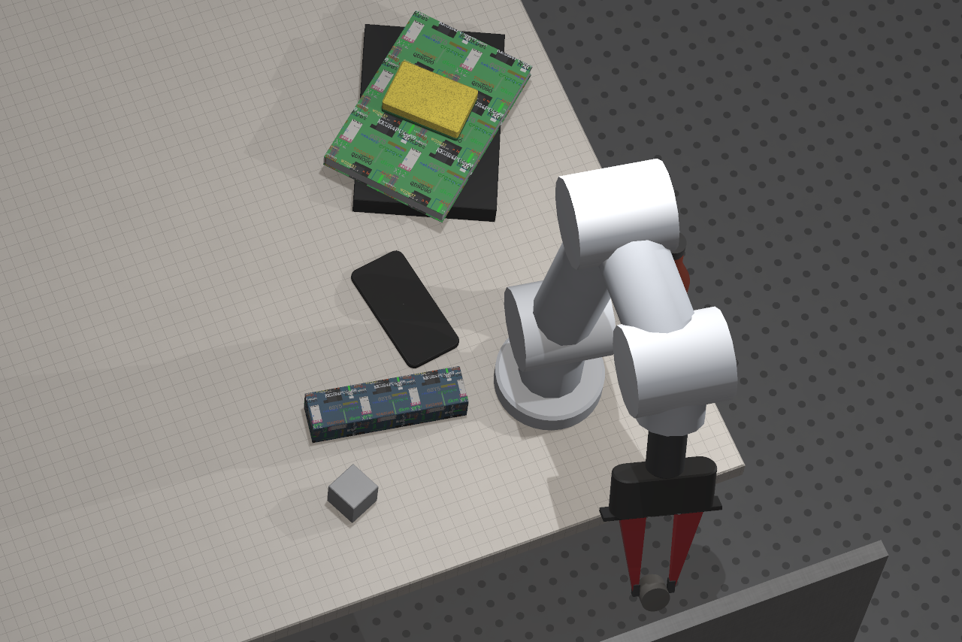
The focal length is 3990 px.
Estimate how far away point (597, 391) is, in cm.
479.2
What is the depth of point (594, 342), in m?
4.653
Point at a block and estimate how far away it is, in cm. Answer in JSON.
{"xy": [352, 493], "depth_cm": 470.1}
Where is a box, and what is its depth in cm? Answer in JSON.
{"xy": [385, 404], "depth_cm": 476.0}
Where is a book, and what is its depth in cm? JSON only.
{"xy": [416, 150], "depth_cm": 490.5}
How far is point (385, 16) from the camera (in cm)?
505.1
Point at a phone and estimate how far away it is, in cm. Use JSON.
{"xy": [404, 309], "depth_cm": 485.4}
